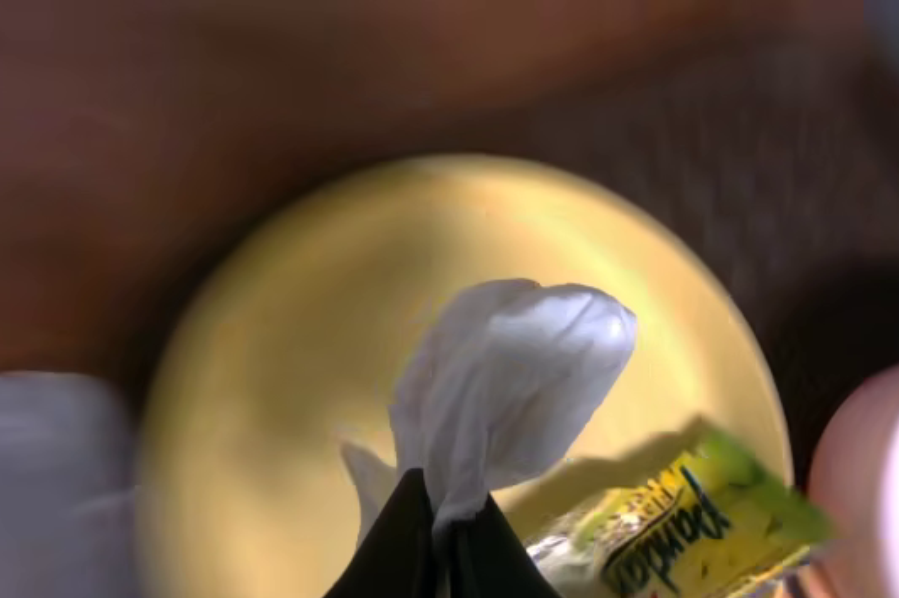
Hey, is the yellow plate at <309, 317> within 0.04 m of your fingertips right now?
no

